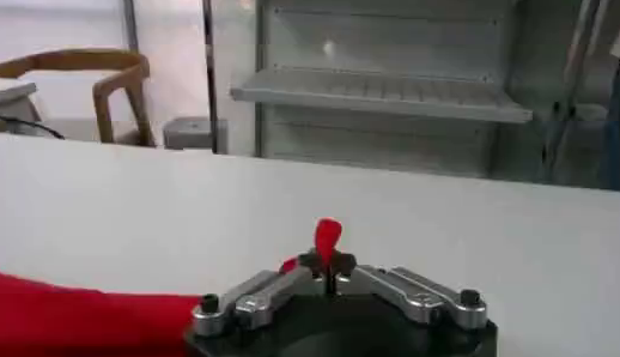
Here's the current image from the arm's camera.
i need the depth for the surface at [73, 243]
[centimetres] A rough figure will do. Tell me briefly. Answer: The camera is separated from the surface at [73, 243] by 36 centimetres.
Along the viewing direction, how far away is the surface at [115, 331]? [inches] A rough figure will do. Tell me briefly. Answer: From the lens, the surface at [115, 331] is about 10 inches away.
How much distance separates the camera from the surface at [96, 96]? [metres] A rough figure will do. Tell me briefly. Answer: In camera coordinates, the surface at [96, 96] has a depth of 1.34 metres.
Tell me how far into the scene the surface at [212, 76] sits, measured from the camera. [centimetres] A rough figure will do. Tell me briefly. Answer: Relative to the camera, the surface at [212, 76] sits at a depth of 113 centimetres.
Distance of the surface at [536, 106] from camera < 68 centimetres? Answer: no
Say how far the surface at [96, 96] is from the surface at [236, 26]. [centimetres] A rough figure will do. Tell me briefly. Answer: distance from the surface at [96, 96] to the surface at [236, 26] is roughly 54 centimetres
